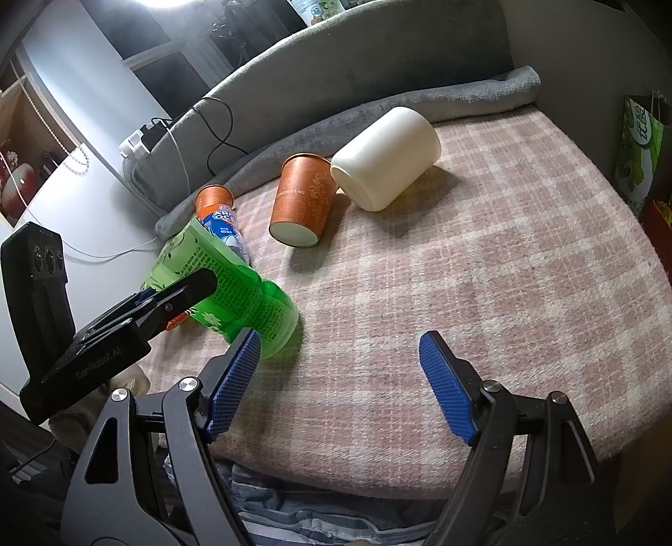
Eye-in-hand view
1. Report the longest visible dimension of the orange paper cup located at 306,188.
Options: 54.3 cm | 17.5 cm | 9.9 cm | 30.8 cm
9.9 cm
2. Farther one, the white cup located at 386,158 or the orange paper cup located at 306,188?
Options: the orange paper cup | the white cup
the orange paper cup
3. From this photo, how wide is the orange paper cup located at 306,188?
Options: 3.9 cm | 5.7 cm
5.7 cm
